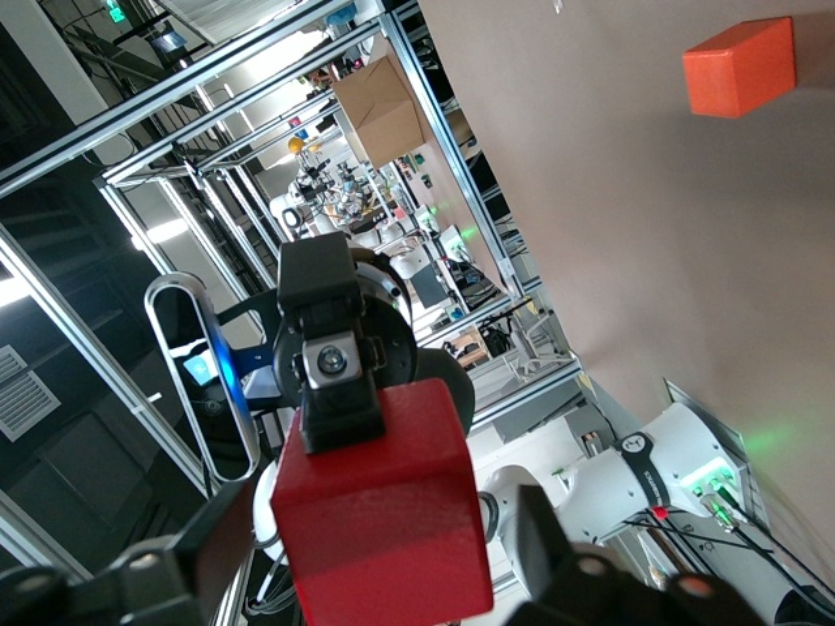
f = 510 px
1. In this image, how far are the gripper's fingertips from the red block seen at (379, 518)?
Around 3.2 cm to the red block seen at (379, 518).
